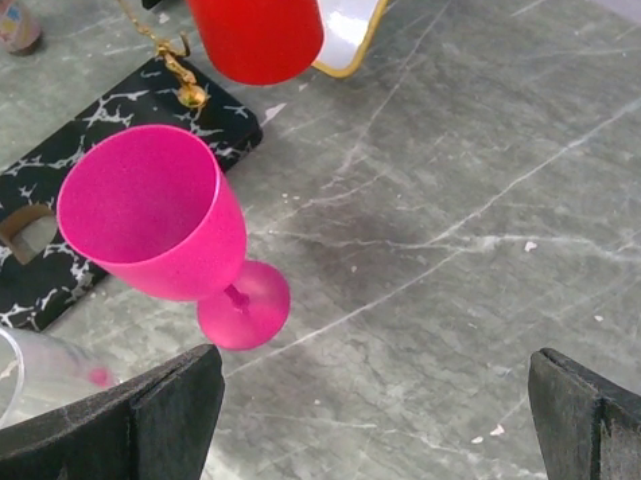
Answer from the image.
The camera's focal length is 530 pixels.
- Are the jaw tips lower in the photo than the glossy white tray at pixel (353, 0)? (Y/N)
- Y.
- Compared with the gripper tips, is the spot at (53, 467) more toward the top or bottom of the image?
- Bottom.
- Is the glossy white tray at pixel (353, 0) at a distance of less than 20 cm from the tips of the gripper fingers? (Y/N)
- N.
